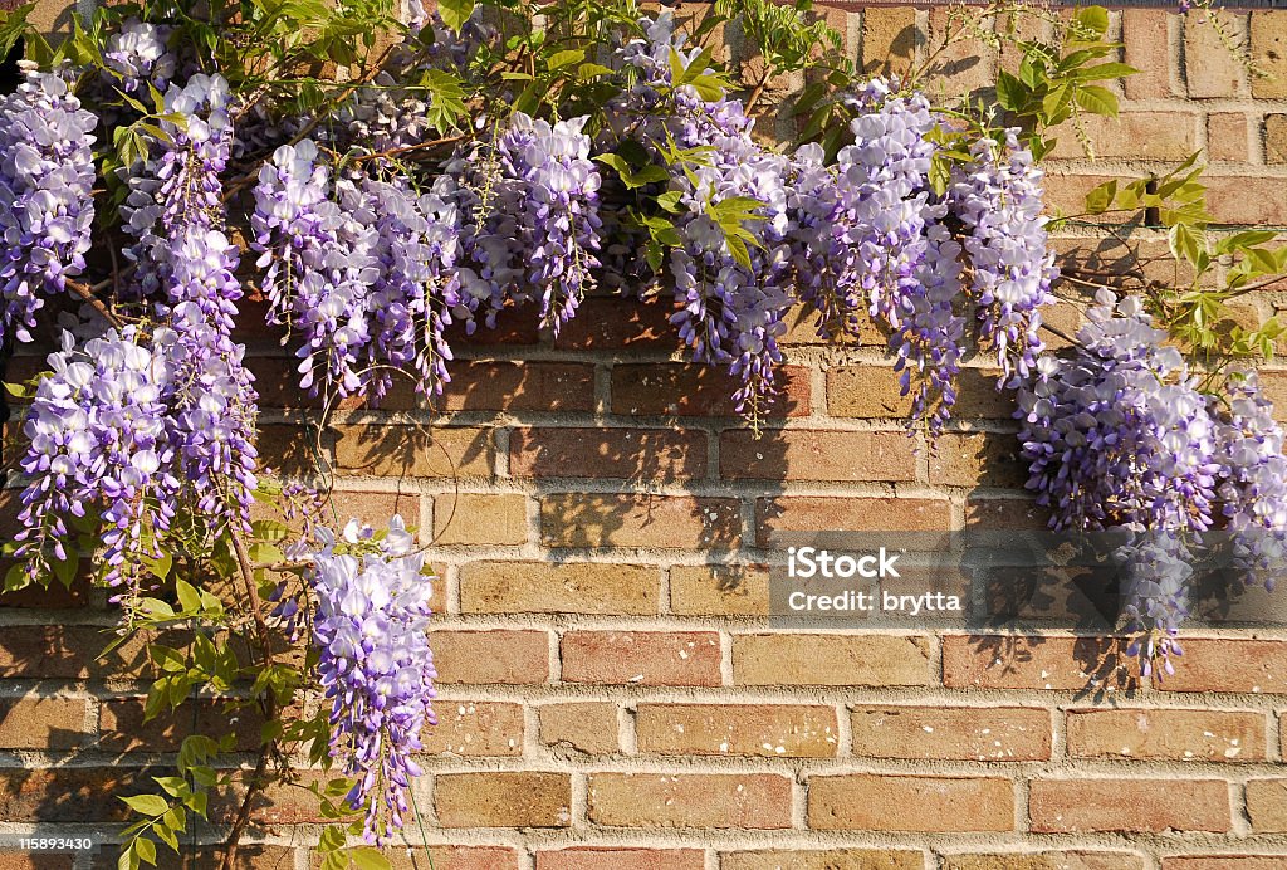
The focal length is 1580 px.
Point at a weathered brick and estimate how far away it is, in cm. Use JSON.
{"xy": [848, 513], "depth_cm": 167.6}
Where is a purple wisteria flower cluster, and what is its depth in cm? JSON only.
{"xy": [373, 663], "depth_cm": 146.7}
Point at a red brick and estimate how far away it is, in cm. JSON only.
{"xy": [738, 729], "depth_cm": 165.3}
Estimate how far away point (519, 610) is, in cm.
165.5
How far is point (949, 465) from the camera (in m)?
1.684
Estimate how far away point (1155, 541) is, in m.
1.604
